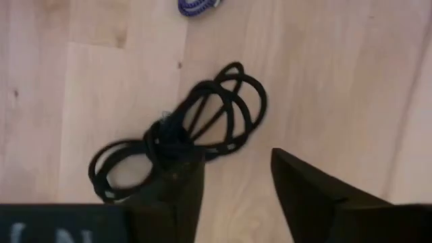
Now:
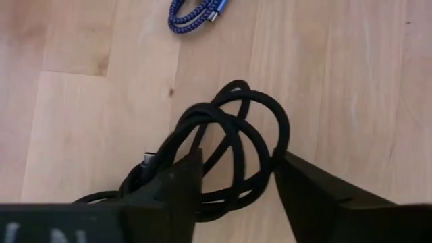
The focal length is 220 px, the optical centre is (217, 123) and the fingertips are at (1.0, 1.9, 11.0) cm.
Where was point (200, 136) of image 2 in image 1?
[204, 103]
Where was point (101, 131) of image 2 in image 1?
[123, 93]
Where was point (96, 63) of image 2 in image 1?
[115, 36]
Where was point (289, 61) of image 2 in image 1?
[275, 44]
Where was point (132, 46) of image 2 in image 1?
[147, 24]
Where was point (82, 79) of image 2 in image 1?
[104, 50]
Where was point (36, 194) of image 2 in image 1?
[72, 142]
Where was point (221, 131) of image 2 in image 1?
[220, 100]
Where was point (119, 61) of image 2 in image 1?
[136, 36]
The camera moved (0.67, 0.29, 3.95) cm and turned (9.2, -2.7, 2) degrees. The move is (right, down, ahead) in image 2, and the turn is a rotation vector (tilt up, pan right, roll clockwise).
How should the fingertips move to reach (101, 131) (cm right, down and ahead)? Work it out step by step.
Same point in image 1: (123, 93)
Lens distortion: small
Without the rotation = (123, 93) rotated by (-9.2, 2.7, -2) degrees = (135, 132)
Parallax in x = 135 - 101 = 34 px
Pixels from centre = 135 - 217 = -82 px
Depth = (focal length × move right - pixels from centre × move ahead) / parallax = (220 × 0.67 - (-82) × 3.95) / 34 = (147.4 - (-323.9)) / 34 = 471.3 / 34 = 13.9 cm
Right of the camera = (x - centre x) × depth / focal length = (101 - 217) × 13.9 / 220 = -7.3 cm
Down from the camera = (y - centre y) × depth / focal length = (131 - 123) × 13.9 / 220 = 0.5 cm
Offset = (right, down, depth) - fingertips = (-7.3, 0.5, 13.9) - (1.0, 1.9, 11.0) = (-8.3, -1.4, 2.9) cm
If I closed now, would that point be between the fingertips? no
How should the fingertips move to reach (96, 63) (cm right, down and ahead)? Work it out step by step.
Same point in image 1: (115, 36)
Lens distortion: small
Without the rotation = (115, 36) rotated by (-9.2, 2.7, -2) degrees = (130, 79)
Parallax in x = 130 - 96 = 34 px
Pixels from centre = 130 - 217 = -87 px
Depth = (focal length × move right - pixels from centre × move ahead) / parallax = (220 × 0.67 - (-87) × 3.95) / 34 = (147.4 - (-343.65)) / 34 = 491.05 / 34 = 14.4 cm
Right of the camera ≈ -8.1 cm
Down from the camera ≈ -4.0 cm
Offset = (right, down, depth) - fingertips = (-8.1, -4.0, 14.4) - (1.0, 1.9, 11.0) = (-9.1, -5.9, 3.4) cm
If I closed now, would that point be between the fingertips? no
